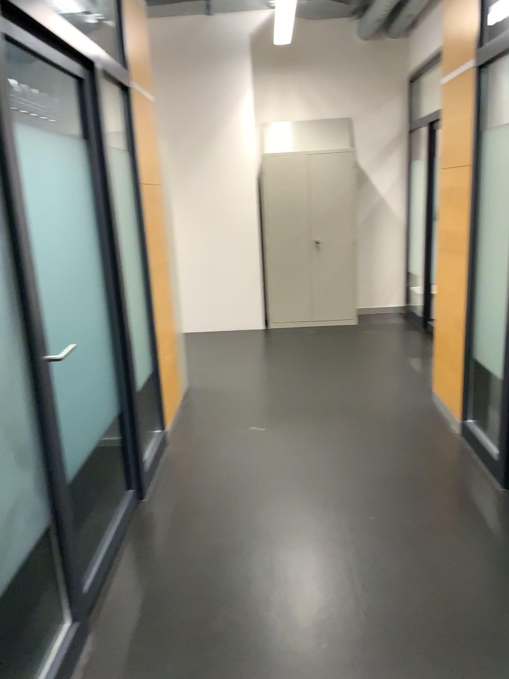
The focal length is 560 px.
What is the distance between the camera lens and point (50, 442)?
1.74m

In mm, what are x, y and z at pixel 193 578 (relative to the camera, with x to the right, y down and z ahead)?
(-239, 984, 2254)

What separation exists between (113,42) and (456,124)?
186 centimetres

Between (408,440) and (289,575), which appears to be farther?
(408,440)

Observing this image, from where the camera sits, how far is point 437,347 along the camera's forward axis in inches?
138

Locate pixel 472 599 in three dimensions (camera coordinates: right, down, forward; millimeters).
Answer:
(805, 984, 2076)

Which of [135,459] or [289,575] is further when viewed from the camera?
[135,459]

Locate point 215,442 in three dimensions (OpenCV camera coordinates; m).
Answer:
(-0.24, 0.69, 3.49)

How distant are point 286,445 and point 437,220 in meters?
1.61

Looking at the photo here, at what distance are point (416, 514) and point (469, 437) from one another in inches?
33.5

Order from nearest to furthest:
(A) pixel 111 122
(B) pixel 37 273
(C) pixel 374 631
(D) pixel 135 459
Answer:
(B) pixel 37 273
(C) pixel 374 631
(D) pixel 135 459
(A) pixel 111 122

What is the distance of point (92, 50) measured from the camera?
214 centimetres

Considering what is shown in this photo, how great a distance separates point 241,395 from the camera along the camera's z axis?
4.23 m

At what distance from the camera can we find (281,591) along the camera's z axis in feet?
7.08

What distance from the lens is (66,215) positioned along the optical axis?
2039 mm

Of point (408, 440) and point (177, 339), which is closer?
point (408, 440)

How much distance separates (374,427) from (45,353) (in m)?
2.39

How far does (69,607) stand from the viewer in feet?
6.17

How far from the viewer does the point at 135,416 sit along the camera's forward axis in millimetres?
2773

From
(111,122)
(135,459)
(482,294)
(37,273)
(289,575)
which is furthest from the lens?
(482,294)

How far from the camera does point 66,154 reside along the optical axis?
2.08 metres

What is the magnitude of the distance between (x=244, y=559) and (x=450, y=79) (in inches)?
102

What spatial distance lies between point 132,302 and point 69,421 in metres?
0.86
